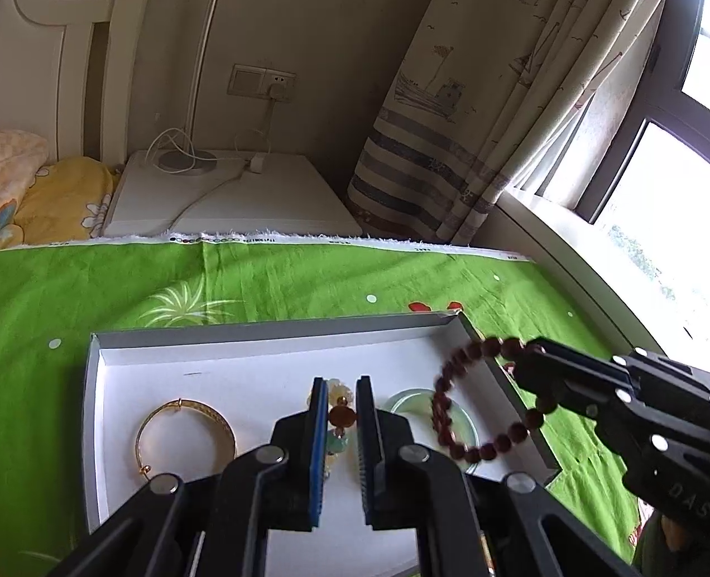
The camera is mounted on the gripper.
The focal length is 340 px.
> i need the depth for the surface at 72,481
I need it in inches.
4.6
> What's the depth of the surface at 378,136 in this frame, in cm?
76.6
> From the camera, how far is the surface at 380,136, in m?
0.759
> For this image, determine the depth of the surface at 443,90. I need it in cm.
65.7
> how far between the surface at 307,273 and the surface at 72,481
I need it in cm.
26.2
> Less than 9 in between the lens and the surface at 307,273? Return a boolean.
False
